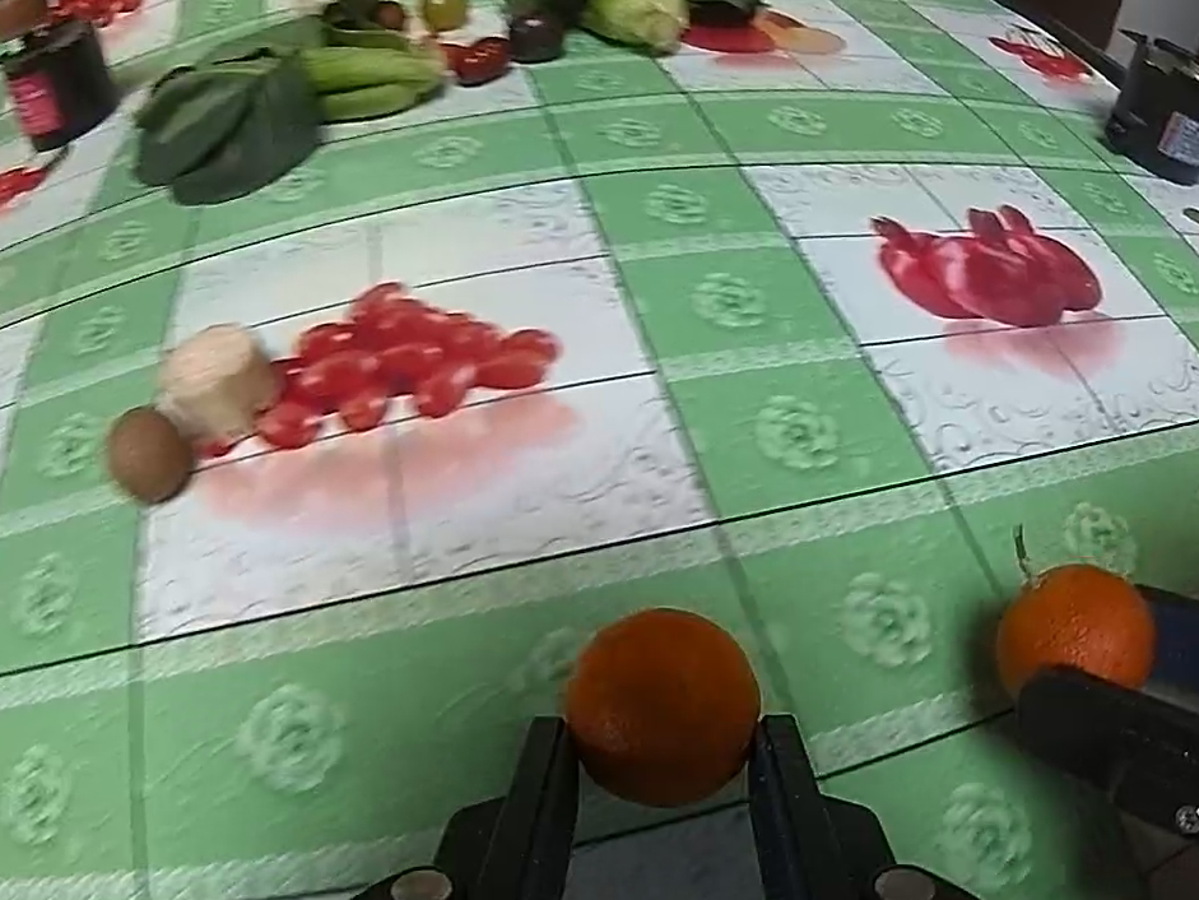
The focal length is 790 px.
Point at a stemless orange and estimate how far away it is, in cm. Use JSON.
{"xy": [661, 705], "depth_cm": 11.1}
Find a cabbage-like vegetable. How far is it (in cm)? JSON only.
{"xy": [641, 1], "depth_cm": 28.9}
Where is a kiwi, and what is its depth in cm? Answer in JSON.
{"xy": [148, 453], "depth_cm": 15.7}
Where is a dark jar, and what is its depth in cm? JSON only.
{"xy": [59, 79], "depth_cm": 25.0}
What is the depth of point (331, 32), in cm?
26.6
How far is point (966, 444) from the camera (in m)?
0.193
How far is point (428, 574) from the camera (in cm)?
16.3
